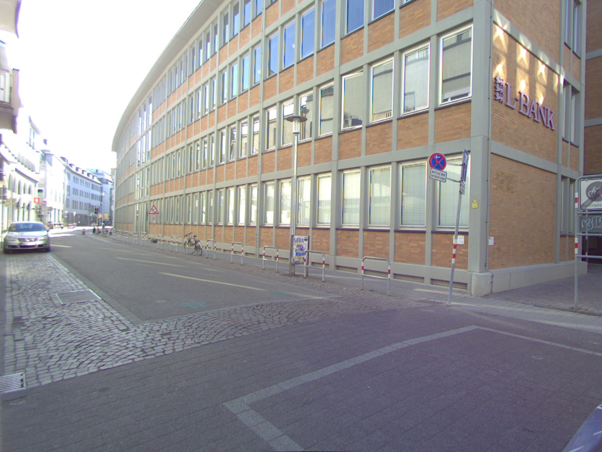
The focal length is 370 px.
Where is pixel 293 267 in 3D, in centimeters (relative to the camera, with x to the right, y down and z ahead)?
(-23, 127, 1189)

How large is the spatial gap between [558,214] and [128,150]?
43.9 metres

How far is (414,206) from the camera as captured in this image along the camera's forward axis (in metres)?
10.7

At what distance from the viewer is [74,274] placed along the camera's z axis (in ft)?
34.8

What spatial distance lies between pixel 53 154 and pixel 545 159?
92.3m

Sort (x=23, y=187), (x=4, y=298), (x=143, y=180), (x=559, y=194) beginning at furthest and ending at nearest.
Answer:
1. (x=23, y=187)
2. (x=143, y=180)
3. (x=559, y=194)
4. (x=4, y=298)

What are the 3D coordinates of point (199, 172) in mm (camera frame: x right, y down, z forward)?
(-6273, -3180, 23215)

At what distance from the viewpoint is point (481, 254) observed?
8.93m

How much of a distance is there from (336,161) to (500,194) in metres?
5.34

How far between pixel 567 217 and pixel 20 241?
22.3 metres

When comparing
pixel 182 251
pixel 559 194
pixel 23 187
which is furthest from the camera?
pixel 23 187

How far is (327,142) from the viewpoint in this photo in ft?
44.2

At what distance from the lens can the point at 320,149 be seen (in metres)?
13.7

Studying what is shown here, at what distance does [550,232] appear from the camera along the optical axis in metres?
11.8

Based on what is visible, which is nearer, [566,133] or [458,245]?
[458,245]

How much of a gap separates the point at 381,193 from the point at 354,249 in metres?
1.97

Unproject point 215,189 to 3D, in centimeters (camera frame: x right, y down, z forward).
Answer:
(-481, -196, 2110)

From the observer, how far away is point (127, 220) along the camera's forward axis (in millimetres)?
44414

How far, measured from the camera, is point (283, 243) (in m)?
15.6

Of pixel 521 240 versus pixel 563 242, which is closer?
pixel 521 240

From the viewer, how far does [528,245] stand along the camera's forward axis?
1077 cm

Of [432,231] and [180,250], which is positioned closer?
[432,231]

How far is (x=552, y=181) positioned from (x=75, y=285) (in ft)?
45.9
